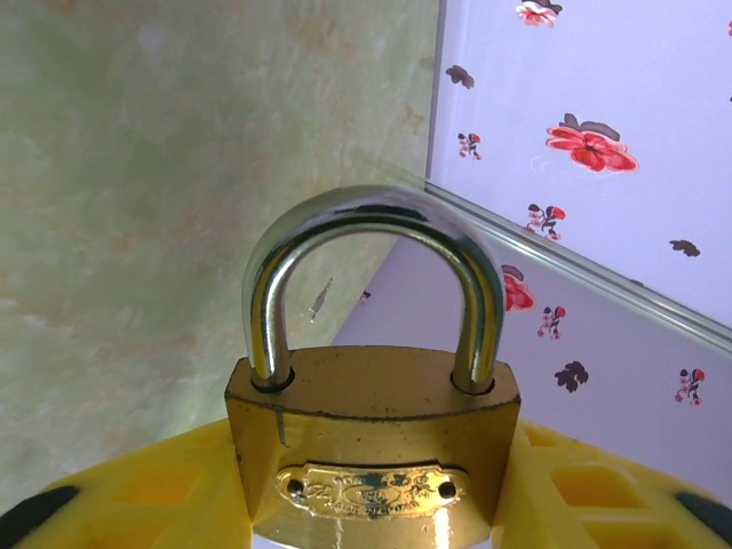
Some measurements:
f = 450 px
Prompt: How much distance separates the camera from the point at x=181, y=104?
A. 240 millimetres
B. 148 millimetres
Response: A

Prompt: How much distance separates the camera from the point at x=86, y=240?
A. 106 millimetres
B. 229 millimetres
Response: B

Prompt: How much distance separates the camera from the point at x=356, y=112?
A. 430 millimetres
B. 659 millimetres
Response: A

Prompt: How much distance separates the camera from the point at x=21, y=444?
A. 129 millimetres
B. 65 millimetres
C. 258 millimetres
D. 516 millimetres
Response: C

